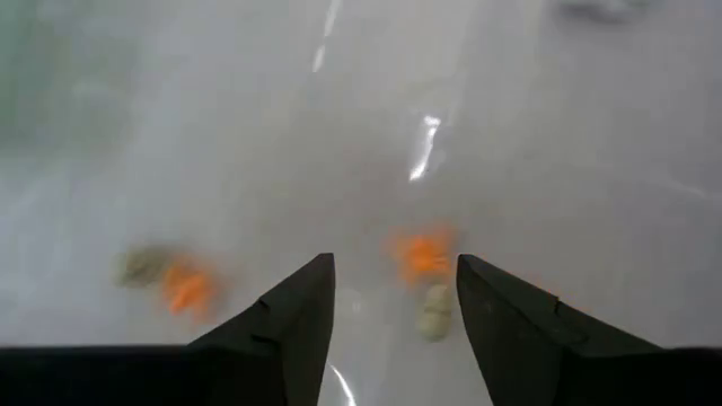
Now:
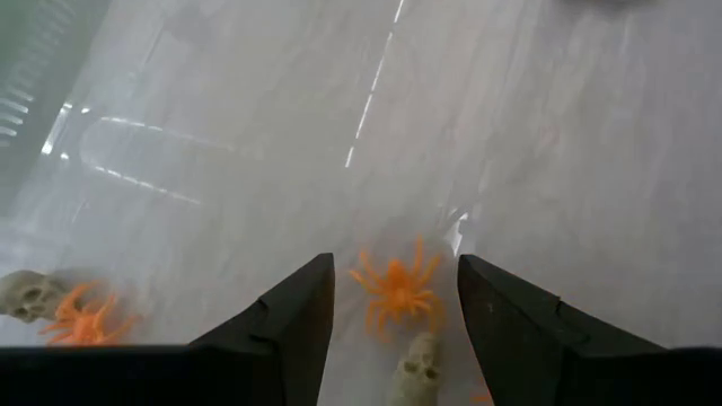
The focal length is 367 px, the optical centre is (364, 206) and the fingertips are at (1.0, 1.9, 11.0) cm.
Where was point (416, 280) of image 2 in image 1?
[435, 249]
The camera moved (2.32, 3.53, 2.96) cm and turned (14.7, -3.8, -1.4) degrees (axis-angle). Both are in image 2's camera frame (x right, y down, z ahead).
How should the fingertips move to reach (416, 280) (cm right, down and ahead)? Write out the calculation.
Same point in image 1: (435, 249)
Lens distortion: small
With the camera's turn undone = (435, 249) rotated by (-14.7, 3.8, 1.4) degrees = (464, 354)
Parallax in y = 354 − 280 = 74 px
Pixels from centre = 354 − 206 = 148 px
Depth = (focal length × move down − pixels from centre × move ahead) / parallax = (367 × 3.53 − 148 × 2.96) / 74 = (1295.51 − 438.08) / 74 = 857.43 / 74 = 11.6 cm
Right of the camera = (x − centre x) × depth / focal length = (416 − 364) × 11.6 / 367 = 1.6 cm
Down from the camera = (y − centre y) × depth / focal length = (280 − 206) × 11.6 / 367 = 2.3 cm
Offset = (right, down, depth) − fingertips = (1.6, 2.3, 11.6) − (1.0, 1.9, 11.0) = (0.6, 0.4, 0.6) cm
Between the fingers? yes
